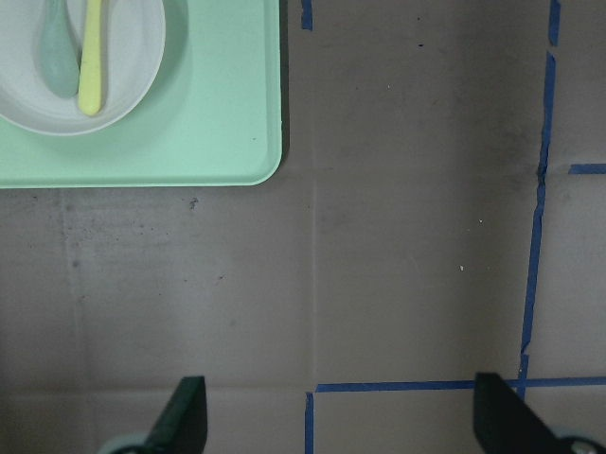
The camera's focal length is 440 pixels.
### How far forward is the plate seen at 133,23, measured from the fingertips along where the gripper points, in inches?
10.4 inches

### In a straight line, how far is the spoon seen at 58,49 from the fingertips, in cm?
40.9 centimeters

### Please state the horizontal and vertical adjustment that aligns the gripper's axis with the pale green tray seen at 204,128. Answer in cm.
left 11.1 centimeters and up 12.6 centimeters

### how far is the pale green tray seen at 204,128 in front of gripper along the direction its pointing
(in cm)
27.7 centimeters

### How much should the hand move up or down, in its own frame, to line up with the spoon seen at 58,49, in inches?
up 7.7 inches

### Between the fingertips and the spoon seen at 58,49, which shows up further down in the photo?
the fingertips

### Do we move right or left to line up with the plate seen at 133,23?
left

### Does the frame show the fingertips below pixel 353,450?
no

